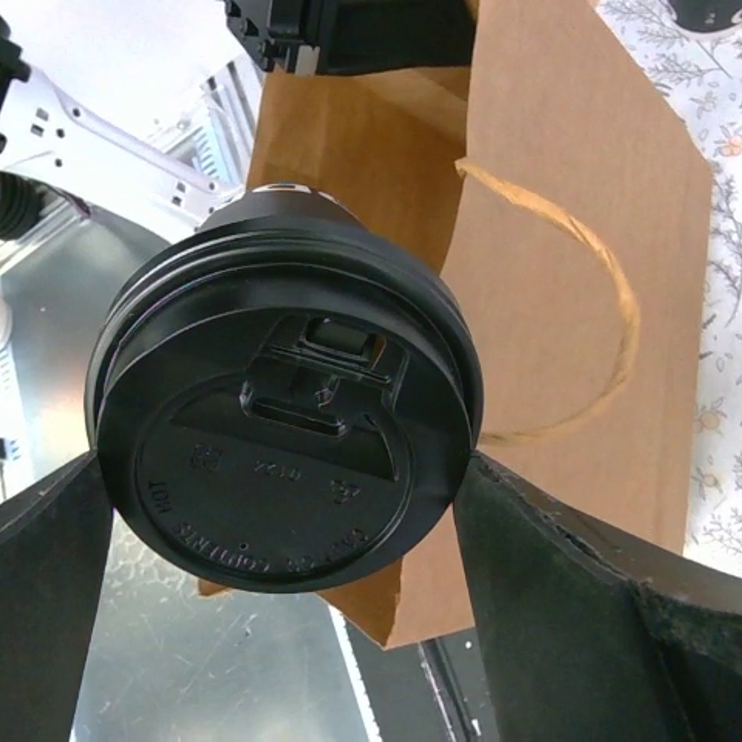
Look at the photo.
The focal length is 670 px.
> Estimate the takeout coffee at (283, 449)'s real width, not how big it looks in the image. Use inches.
3.2 in
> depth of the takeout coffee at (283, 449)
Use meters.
0.136 m
